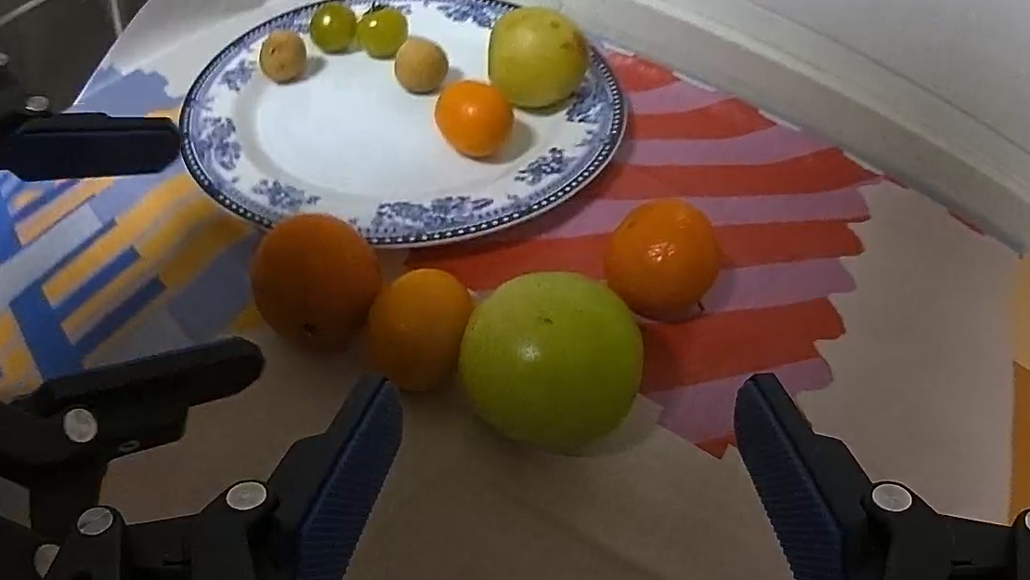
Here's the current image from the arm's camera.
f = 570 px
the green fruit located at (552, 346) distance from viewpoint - 13 centimeters
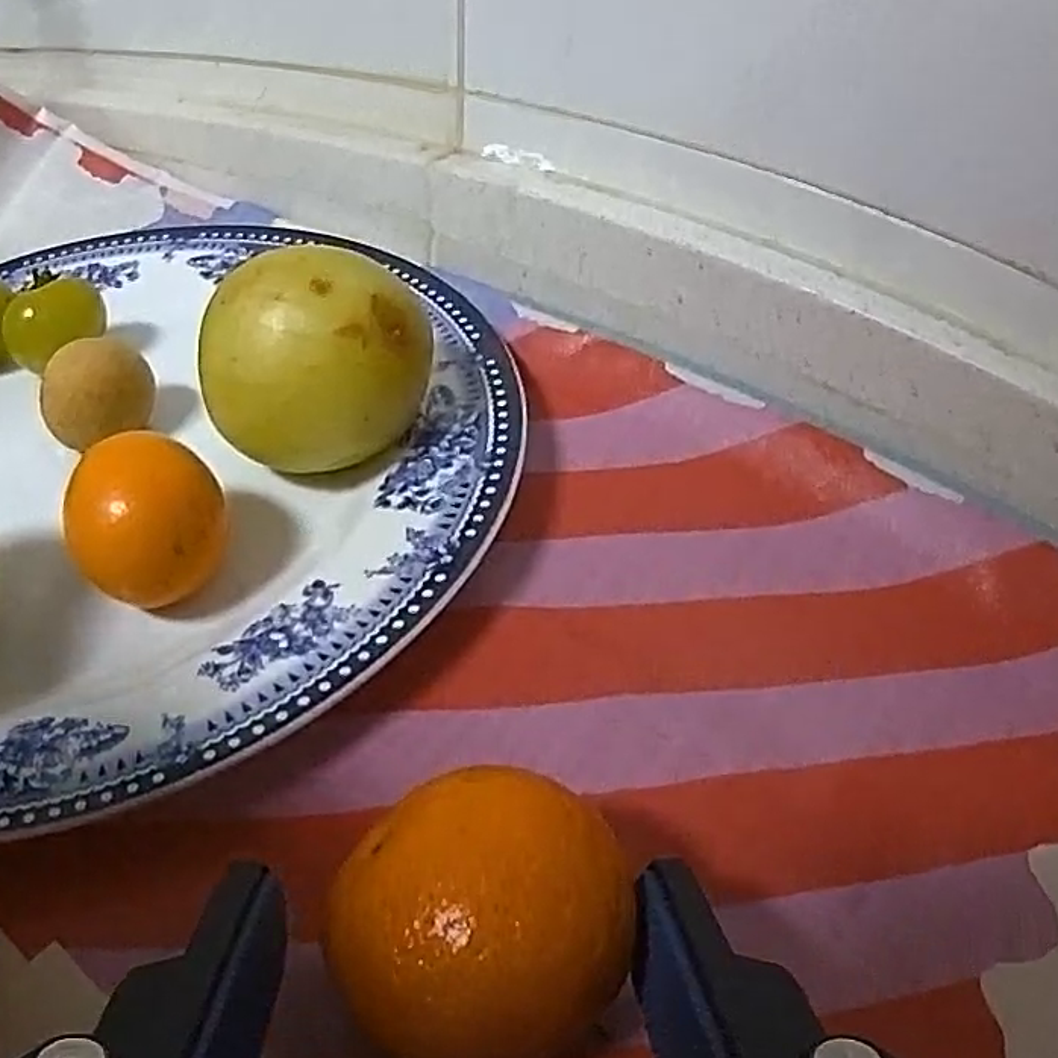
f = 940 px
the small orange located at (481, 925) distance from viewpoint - 10 centimeters
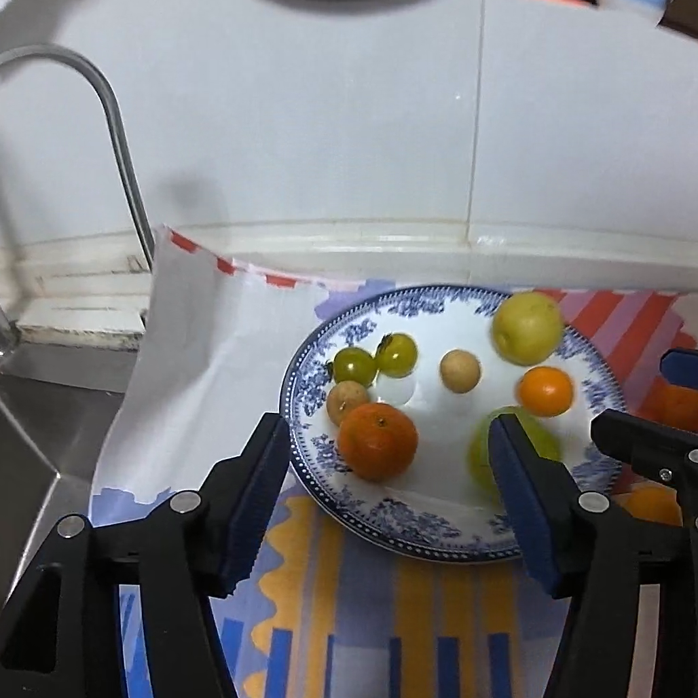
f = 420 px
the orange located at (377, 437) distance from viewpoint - 20 centimeters
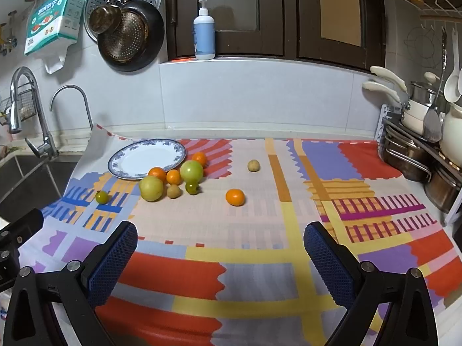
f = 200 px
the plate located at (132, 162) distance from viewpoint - 52 centimeters
